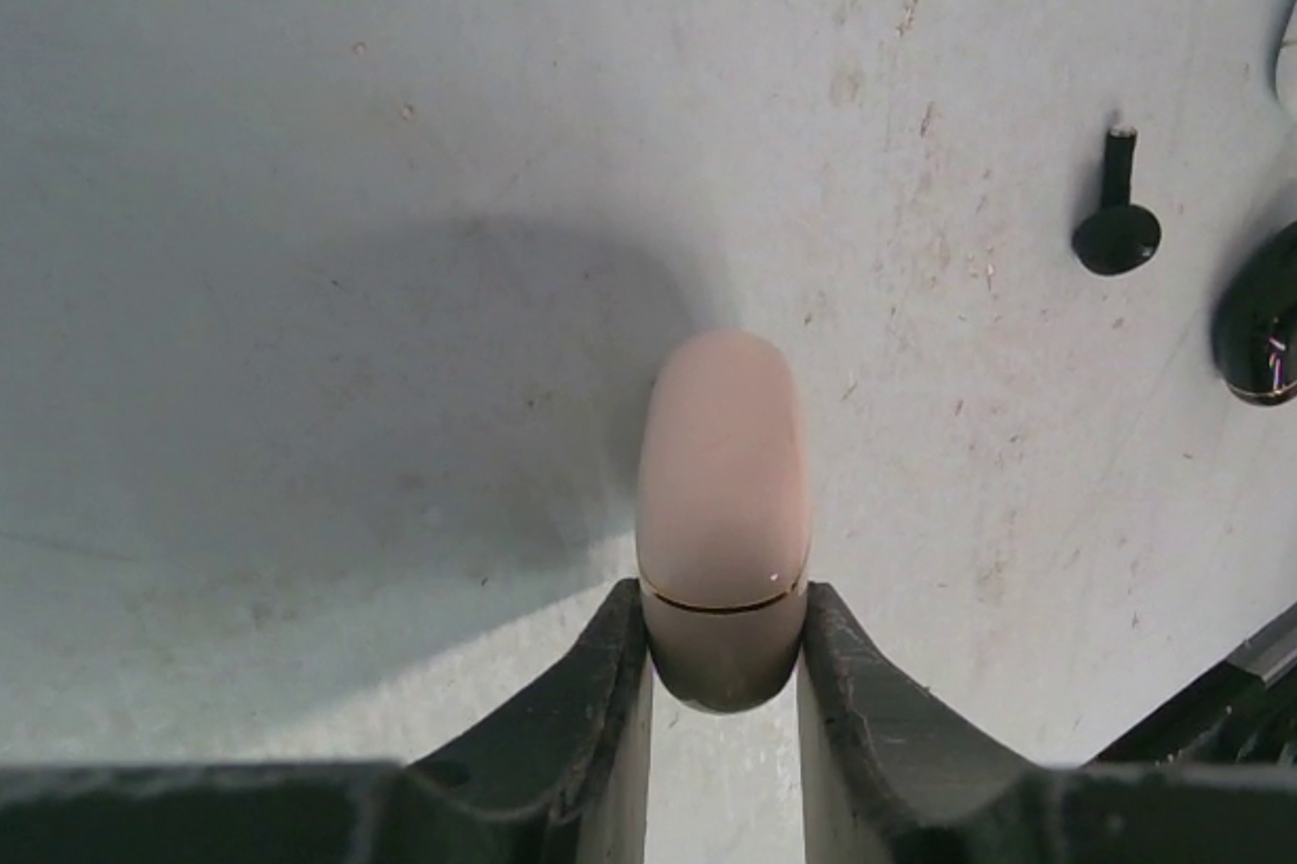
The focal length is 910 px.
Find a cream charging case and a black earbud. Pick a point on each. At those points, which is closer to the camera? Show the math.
Cream charging case: at (725, 465), depth ≈ 11.0 cm
Black earbud: at (1118, 237), depth ≈ 19.9 cm
Comparison: 11.0 < 19.9
Closer: cream charging case
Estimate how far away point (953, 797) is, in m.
0.067
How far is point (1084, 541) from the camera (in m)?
0.261
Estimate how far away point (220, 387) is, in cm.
10.9
